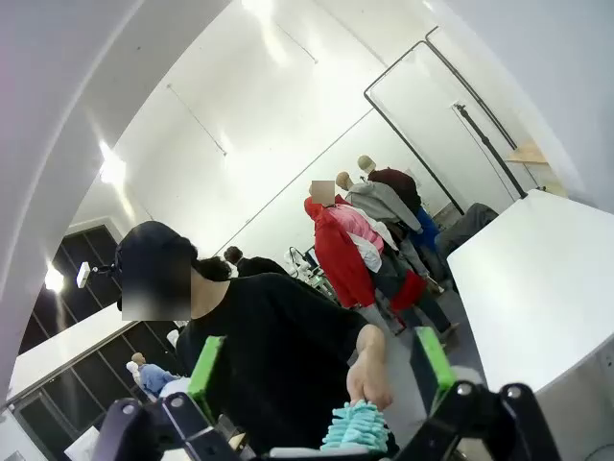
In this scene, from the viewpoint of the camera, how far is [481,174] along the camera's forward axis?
11.671ft

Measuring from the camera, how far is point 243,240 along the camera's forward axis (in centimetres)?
559.1

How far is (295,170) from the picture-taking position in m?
5.16

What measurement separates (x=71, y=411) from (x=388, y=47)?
8.68 m

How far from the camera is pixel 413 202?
3.44 meters

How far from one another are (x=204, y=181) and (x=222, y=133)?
822mm

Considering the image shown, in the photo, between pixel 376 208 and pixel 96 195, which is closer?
pixel 376 208

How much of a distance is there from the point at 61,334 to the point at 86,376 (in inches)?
44.72

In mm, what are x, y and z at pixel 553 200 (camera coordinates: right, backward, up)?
(1017, -1174, 167)

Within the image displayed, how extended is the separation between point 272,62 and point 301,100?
0.76 metres

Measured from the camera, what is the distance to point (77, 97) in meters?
1.77

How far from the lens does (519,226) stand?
125.7cm

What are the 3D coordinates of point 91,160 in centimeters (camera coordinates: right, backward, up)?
(-174.2, -235.9, 64.1)

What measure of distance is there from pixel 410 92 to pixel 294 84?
1998 mm

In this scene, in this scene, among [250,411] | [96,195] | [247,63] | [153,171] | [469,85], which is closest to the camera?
[250,411]

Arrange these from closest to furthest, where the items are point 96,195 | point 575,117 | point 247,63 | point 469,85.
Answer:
1. point 575,117
2. point 469,85
3. point 247,63
4. point 96,195

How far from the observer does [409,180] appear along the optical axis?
3.40 meters

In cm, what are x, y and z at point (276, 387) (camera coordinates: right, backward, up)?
(-7.5, -78.1, -35.4)

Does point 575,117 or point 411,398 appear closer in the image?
point 575,117

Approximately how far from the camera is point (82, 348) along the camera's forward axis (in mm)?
5604

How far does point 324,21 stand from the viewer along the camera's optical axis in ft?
14.78

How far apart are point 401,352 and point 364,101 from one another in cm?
354.7

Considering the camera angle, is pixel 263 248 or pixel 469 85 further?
pixel 263 248
